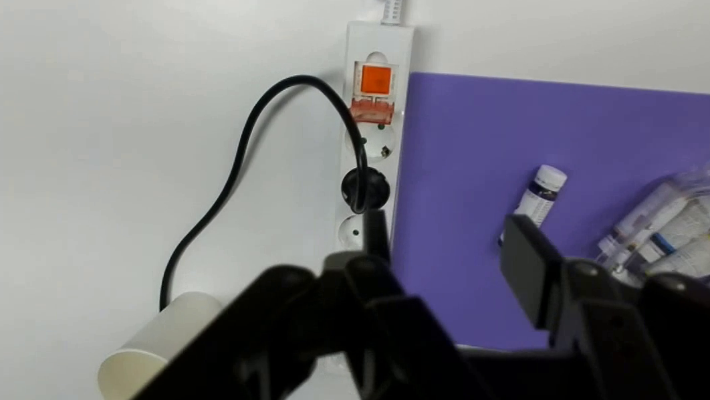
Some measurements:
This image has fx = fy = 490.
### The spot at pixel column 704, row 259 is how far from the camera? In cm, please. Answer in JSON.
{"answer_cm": 38.7}

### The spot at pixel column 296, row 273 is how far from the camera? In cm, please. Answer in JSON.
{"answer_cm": 11.9}

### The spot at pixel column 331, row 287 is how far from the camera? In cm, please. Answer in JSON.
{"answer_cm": 12.5}

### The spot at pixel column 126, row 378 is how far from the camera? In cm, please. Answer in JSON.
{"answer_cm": 43.0}

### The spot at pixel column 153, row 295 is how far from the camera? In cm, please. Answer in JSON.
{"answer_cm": 52.6}

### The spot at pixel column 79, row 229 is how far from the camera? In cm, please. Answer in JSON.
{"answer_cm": 50.8}

